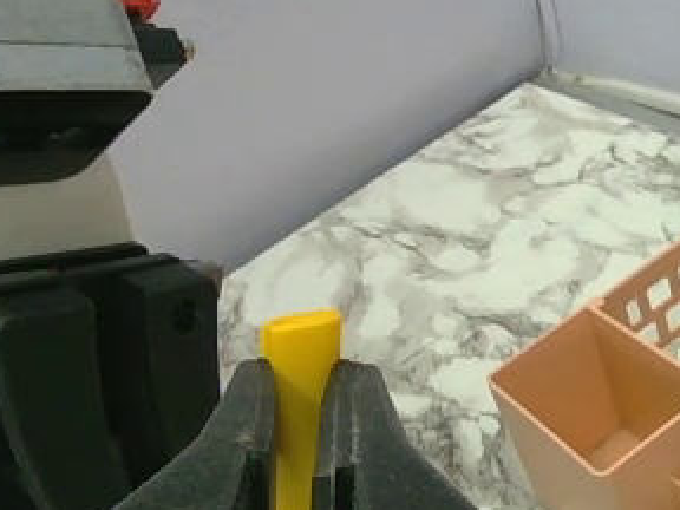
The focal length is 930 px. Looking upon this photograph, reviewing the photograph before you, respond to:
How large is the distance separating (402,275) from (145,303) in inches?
18.94

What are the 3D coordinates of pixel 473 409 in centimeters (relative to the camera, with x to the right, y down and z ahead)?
(7.8, 9.0, 54.1)

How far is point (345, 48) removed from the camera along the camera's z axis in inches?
30.30

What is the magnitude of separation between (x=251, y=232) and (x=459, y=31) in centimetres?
25.1

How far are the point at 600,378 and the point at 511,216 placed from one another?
23.4cm

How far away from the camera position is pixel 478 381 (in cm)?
55.7

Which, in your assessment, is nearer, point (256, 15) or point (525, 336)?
point (525, 336)

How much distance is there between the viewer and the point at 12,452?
0.595ft

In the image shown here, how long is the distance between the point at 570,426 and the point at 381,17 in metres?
0.427

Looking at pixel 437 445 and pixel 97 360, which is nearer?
pixel 97 360

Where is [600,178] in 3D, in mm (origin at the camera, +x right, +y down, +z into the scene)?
(189, -56, 672)

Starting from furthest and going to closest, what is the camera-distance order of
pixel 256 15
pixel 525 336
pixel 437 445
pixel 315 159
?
pixel 315 159, pixel 256 15, pixel 525 336, pixel 437 445

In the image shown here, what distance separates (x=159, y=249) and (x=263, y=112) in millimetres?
140

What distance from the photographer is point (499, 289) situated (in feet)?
2.024

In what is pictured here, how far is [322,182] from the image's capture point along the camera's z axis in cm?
80.6

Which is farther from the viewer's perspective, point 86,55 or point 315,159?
point 315,159

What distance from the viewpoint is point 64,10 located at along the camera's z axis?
17.5cm

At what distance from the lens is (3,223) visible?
0.199 meters

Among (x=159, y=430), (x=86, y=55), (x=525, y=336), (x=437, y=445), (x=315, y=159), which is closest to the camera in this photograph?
(x=86, y=55)

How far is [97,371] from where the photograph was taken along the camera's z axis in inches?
7.50

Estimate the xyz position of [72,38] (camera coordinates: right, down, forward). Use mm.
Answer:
(-50, -40, 173)

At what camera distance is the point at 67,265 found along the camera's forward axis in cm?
20.6

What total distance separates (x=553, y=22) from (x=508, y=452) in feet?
1.510
